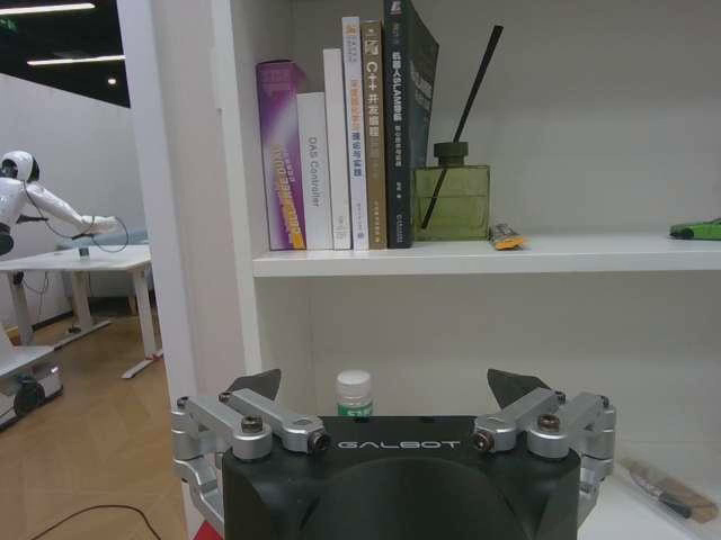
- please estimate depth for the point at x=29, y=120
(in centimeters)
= 366.2
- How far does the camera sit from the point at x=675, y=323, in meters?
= 0.657
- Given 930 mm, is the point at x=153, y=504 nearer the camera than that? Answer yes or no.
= No.
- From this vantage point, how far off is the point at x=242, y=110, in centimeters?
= 43.6
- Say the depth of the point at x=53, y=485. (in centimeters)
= 181.2
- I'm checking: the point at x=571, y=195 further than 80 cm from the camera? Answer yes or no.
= No.
